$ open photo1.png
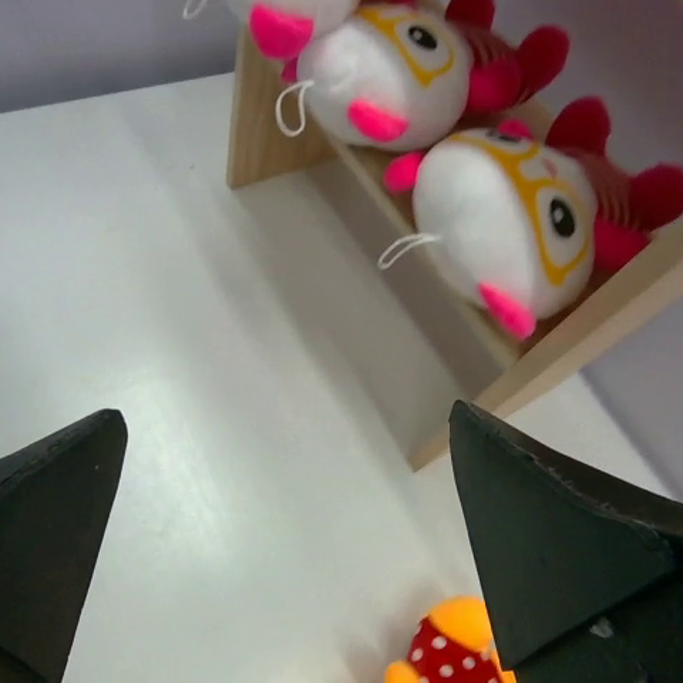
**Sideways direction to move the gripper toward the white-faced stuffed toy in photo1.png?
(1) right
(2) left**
(1) right

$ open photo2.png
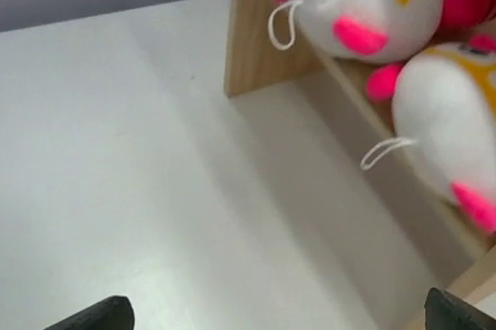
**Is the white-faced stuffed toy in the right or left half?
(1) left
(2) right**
(2) right

